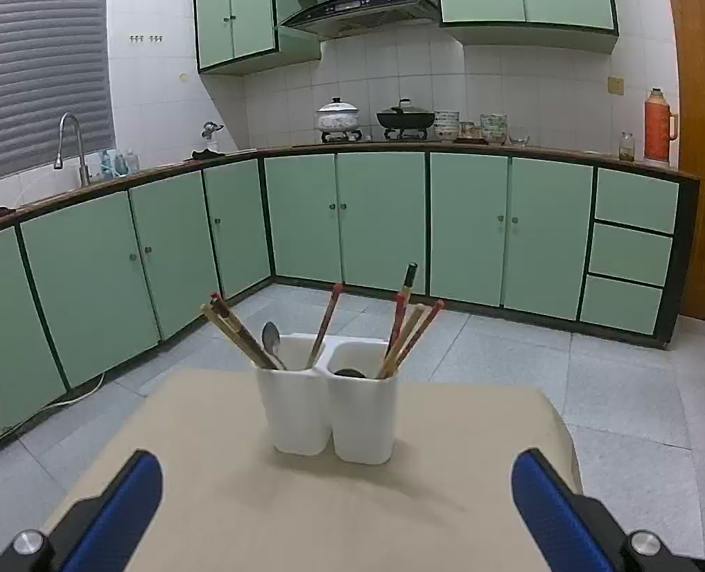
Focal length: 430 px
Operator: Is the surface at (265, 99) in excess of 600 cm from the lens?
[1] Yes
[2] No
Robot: 2
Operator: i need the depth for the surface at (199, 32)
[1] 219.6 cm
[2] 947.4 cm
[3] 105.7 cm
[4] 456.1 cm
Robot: 1
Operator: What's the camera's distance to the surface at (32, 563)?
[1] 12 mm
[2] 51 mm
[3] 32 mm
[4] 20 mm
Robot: 2
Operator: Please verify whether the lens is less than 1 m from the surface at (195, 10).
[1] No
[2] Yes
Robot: 1
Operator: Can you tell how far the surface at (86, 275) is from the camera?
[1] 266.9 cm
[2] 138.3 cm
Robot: 2
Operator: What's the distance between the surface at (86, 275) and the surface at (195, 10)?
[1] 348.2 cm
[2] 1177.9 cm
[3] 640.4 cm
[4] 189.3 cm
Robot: 4
